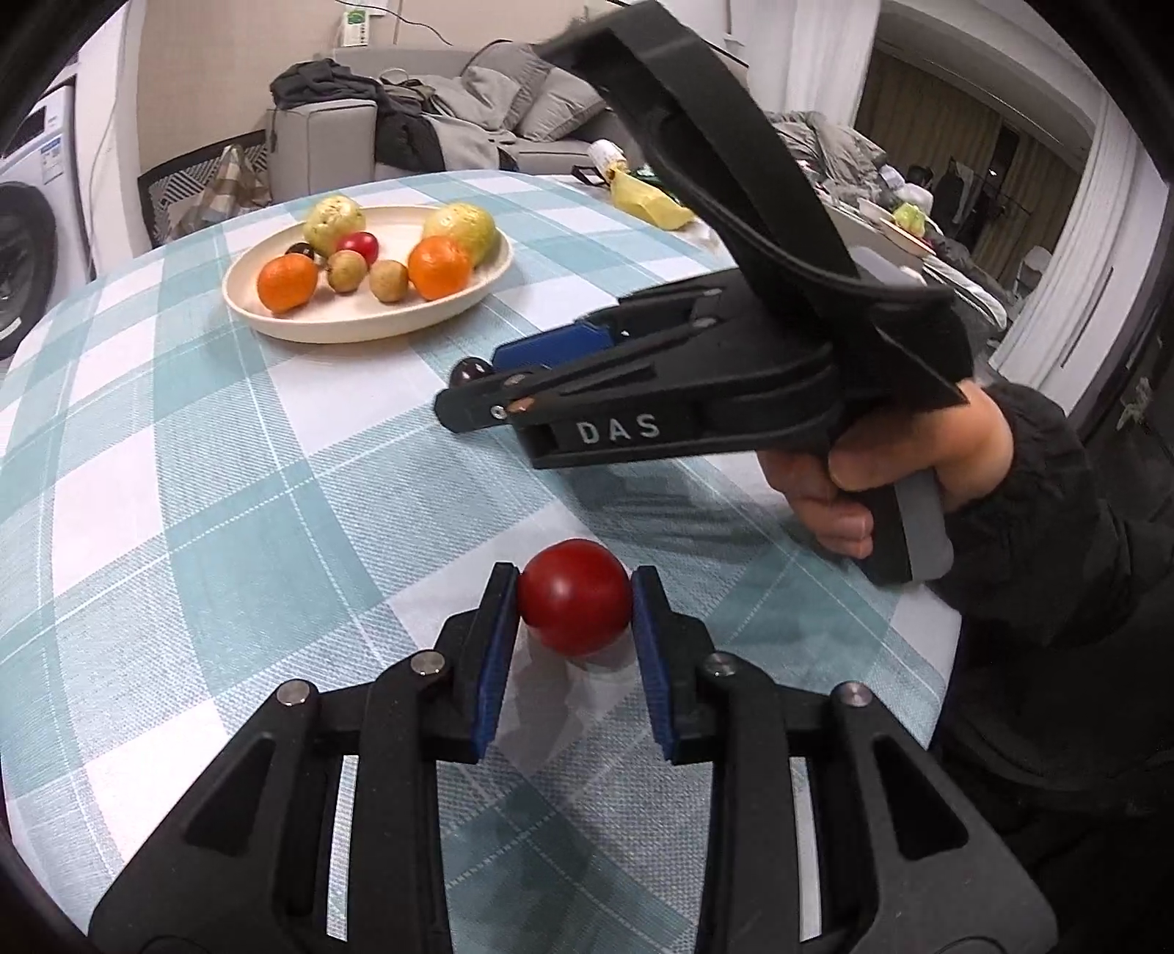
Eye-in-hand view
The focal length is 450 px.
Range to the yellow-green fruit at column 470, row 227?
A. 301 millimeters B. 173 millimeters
A. 301 millimeters
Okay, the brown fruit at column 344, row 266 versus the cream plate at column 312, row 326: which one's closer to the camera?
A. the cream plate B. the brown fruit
A. the cream plate
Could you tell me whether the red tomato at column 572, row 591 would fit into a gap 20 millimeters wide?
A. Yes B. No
B. No
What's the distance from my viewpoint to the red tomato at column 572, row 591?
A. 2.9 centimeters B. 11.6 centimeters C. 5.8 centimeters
B. 11.6 centimeters
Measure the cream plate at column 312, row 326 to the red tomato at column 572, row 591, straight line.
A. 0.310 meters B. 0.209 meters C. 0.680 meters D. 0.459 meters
B. 0.209 meters
